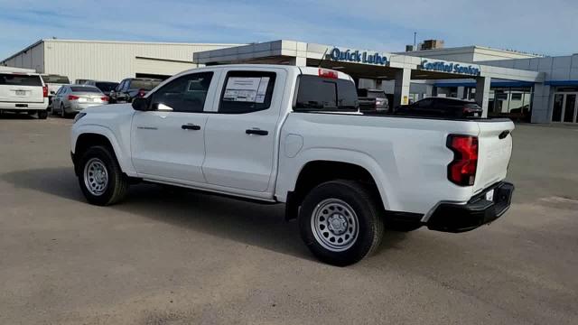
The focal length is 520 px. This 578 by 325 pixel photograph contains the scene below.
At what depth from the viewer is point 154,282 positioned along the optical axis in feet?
14.3

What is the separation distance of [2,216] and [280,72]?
380cm

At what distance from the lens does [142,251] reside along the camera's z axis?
512 centimetres

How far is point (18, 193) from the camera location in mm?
7578

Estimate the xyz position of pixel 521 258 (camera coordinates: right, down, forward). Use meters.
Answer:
(2.39, 0.99, 5.37)

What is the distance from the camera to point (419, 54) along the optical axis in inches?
2099

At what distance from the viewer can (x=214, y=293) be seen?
414 cm

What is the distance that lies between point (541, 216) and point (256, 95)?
4.56 m

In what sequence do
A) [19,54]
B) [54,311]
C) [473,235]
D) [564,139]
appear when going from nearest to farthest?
[54,311], [473,235], [564,139], [19,54]

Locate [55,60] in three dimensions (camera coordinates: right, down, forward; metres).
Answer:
(-21.56, -9.47, 48.22)

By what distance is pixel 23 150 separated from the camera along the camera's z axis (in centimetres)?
1224

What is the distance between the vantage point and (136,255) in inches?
197

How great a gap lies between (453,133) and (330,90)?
2.14 m

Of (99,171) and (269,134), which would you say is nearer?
(269,134)

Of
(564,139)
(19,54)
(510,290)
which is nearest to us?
(510,290)

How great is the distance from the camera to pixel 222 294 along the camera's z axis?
413cm

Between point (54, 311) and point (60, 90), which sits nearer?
point (54, 311)

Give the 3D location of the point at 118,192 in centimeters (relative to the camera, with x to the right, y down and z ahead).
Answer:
(-221, 39, 679)

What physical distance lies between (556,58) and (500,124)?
38510mm

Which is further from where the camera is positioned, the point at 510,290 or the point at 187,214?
the point at 187,214

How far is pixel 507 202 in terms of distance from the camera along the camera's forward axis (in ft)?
16.8

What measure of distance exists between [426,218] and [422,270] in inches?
27.5

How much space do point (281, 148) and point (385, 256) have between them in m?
1.52
